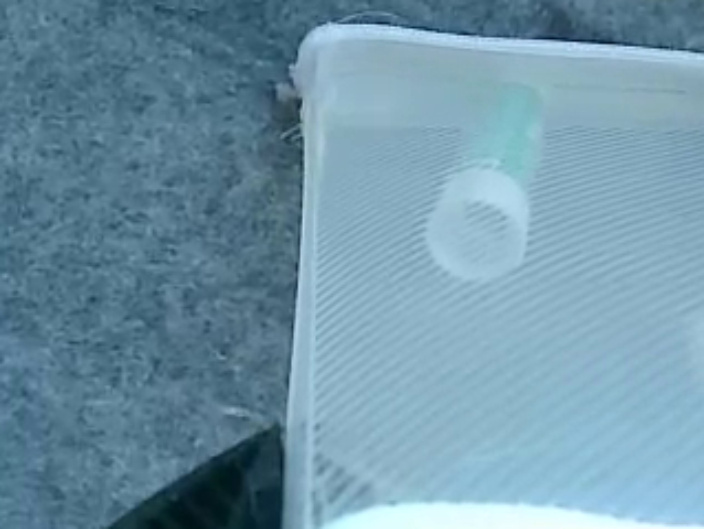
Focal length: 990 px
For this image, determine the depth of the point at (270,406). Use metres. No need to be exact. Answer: 0.26
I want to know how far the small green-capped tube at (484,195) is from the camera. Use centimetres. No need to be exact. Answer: 26
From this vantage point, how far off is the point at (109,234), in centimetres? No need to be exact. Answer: 27
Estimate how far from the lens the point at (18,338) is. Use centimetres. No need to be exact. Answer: 27
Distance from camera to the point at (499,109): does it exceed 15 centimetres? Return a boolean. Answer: True
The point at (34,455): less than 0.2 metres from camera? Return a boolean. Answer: False
